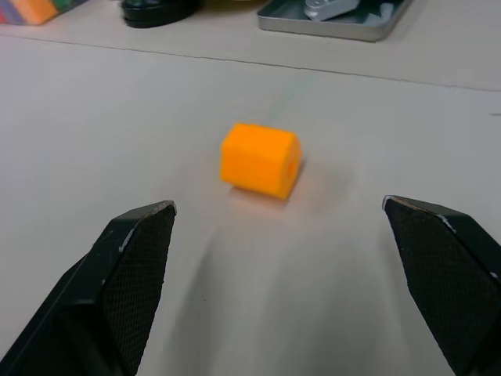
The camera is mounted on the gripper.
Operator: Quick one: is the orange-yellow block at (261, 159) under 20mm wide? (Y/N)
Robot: N
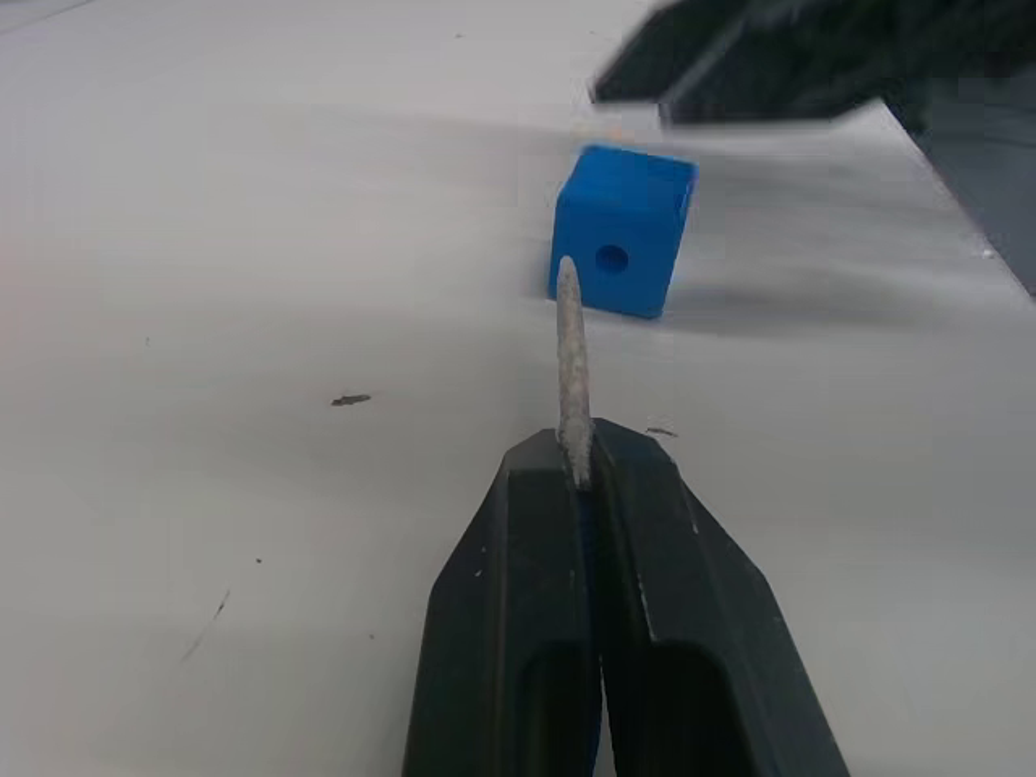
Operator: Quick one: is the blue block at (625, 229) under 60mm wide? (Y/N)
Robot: Y
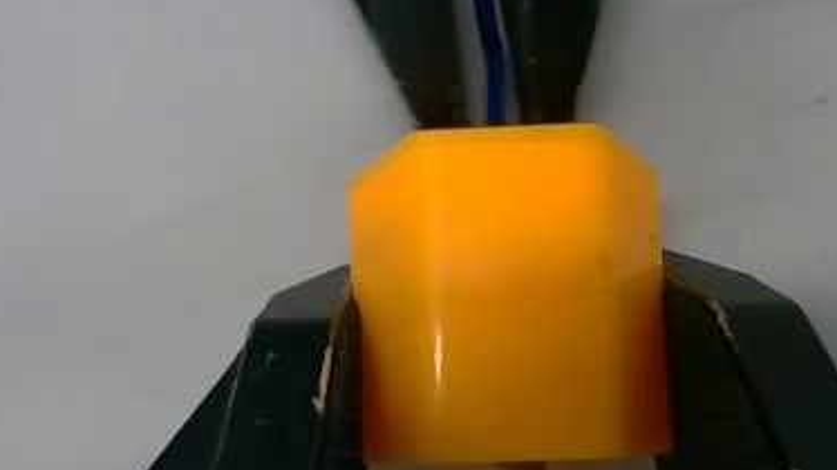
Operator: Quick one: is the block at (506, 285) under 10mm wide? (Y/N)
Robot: N
